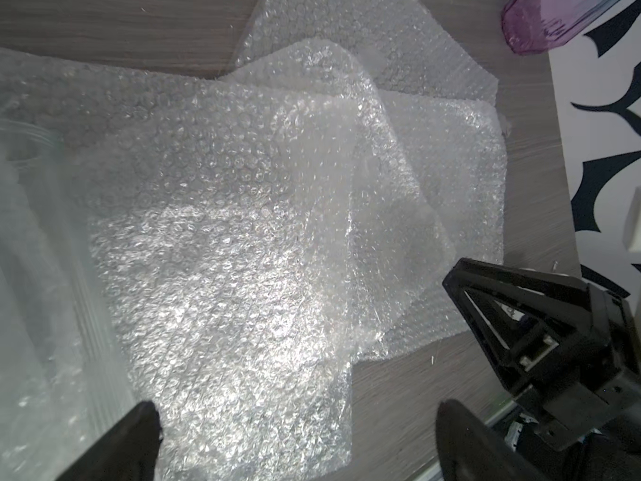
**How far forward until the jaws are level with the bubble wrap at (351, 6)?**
30.8 cm

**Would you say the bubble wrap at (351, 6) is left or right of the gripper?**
right

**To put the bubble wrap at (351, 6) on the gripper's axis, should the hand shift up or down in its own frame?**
up

